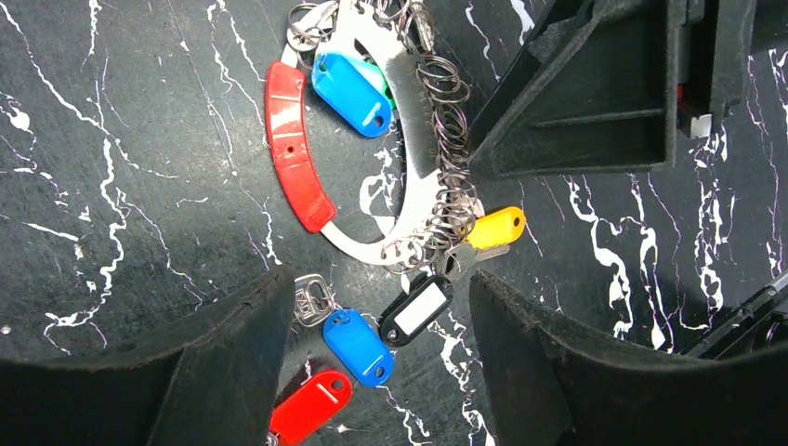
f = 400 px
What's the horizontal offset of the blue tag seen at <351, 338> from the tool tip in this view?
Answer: 15 mm left.
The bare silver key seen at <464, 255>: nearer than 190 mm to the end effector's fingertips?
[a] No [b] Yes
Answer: b
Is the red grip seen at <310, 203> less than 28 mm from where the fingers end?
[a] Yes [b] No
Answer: b
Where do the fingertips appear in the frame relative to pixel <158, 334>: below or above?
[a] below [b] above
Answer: b
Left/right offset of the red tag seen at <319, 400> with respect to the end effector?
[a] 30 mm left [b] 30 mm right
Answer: a
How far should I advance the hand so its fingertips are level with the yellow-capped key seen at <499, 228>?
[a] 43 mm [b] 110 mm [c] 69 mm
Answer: c
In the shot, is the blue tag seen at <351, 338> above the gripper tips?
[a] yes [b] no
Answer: b
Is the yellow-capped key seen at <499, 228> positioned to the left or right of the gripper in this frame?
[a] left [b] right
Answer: b
